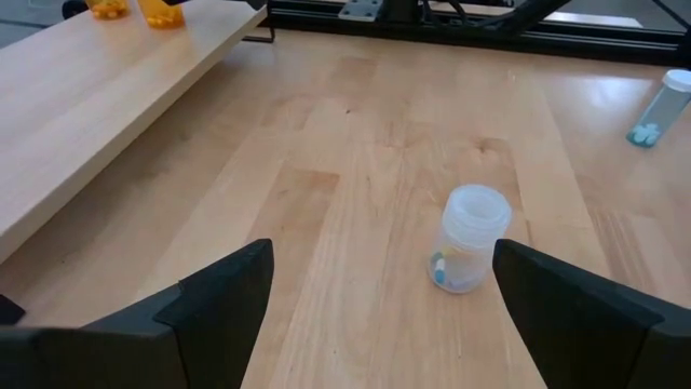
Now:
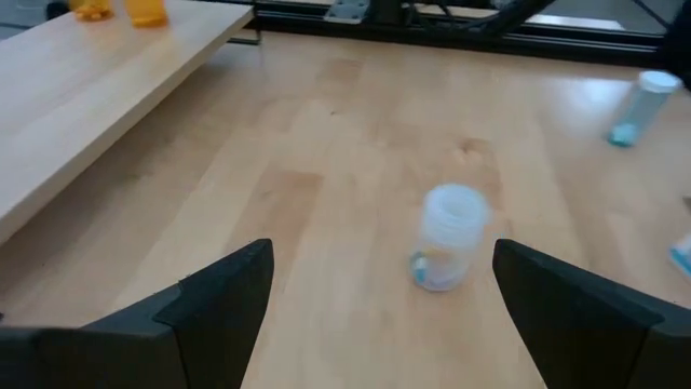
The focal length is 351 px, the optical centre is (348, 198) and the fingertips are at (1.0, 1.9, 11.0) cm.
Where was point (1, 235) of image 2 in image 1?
[19, 236]
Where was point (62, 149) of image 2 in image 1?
[81, 147]
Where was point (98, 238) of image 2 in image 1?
[115, 235]
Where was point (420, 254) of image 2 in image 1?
[440, 255]
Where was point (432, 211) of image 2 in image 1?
[452, 212]
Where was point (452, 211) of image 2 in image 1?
[473, 211]
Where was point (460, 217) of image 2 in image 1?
[481, 218]
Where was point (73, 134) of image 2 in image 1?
[93, 132]
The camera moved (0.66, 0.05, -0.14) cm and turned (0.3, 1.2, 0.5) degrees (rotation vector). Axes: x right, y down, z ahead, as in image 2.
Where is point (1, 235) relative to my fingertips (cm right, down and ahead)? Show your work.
In image 1: (19, 236)
Lens distortion: small, but the parallax is too slight for a reliable depth
Depth ~ 18.5 cm
Right of the camera ~ -18.5 cm
Down from the camera ~ 1.9 cm
From the fingertips = (right, down, depth) - fingertips = (-18.5, 1.9, 18.5) - (1.0, 1.9, 11.0) = (-19.5, 0.0, 7.5) cm
Between the fingers? no
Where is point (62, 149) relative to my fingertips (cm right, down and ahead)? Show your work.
In image 1: (81, 147)
Lens distortion: small
Corrected for the turn = (81, 147) rotated by (-0.3, -1.2, -0.5) degrees = (69, 150)
Parallax in x = 69 - 62 = 7 px, too small to triangulate
Depth ~ 22.5 cm
Right of the camera ~ -18.6 cm
Down from the camera ~ -3.2 cm
From the fingertips = (right, down, depth) - fingertips = (-18.6, -3.2, 22.5) - (1.0, 1.9, 11.0) = (-19.6, -5.1, 11.5) cm
Between the fingers? no
